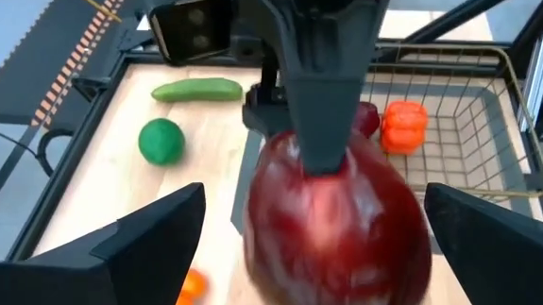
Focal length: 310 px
Suppose this picture is shown in a mirrored, selfie-style preview. Does the dark red apple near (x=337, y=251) appear on the right or left side of the orange fruit near (x=195, y=283)?
(a) right
(b) left
b
Which direction, left or right, must x grow across the image so that the dark red apple gets a smaller x than the orange fruit near (x=195, y=283)?
(a) right
(b) left
b
